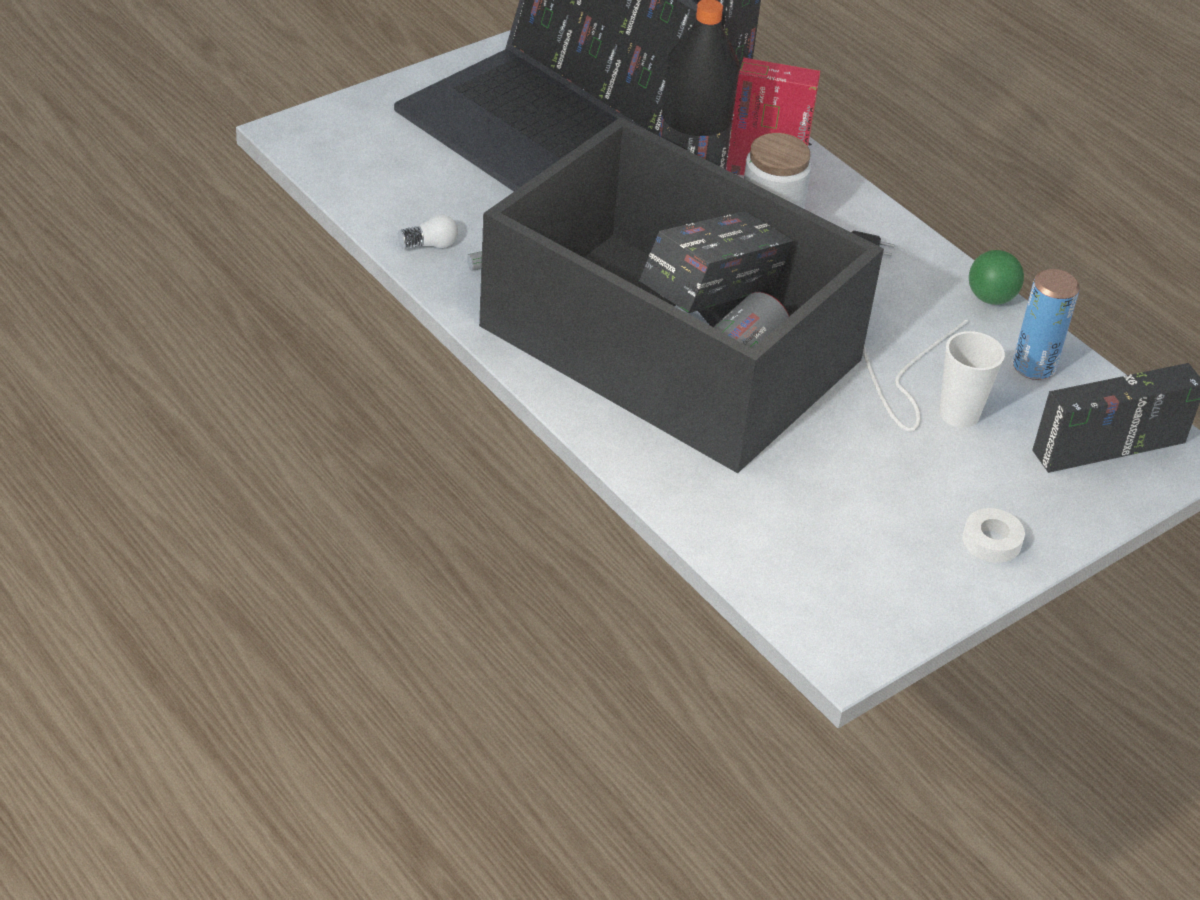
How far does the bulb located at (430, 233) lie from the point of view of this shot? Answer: 2.61 meters
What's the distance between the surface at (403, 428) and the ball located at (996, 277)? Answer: 1.24 meters
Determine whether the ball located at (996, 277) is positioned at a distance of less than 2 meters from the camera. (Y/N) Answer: N
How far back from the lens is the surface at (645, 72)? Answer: 2.80 meters
